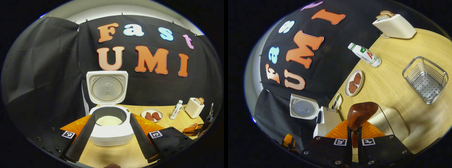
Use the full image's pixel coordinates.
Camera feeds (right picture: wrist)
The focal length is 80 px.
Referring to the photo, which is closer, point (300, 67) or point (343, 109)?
point (343, 109)

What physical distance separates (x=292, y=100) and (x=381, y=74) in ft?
1.882

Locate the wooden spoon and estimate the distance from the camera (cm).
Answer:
(361, 114), 7.0 cm

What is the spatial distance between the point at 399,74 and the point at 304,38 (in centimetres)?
70.8

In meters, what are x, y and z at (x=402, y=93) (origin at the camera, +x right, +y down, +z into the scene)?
(0.196, 0.035, 0.174)

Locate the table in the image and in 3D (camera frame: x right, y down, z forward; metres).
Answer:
(390, 81), at (0.191, -0.011, 0.240)

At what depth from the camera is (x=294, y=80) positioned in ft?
2.453

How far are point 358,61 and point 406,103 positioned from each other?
56.0cm

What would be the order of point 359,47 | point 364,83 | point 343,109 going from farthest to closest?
point 343,109
point 364,83
point 359,47

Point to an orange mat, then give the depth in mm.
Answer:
(341, 132), 87 mm

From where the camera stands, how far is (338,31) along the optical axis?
44.8 centimetres

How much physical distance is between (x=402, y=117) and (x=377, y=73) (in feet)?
0.839

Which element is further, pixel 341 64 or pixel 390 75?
pixel 341 64

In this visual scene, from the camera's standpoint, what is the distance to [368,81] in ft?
1.232

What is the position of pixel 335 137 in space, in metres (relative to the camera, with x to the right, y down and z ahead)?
(-0.010, 0.078, 0.075)

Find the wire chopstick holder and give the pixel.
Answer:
(425, 80)

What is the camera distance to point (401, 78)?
194mm

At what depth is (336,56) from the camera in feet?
1.953

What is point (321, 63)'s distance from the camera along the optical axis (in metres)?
0.635

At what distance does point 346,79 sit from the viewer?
2.147 feet

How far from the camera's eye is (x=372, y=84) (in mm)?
337
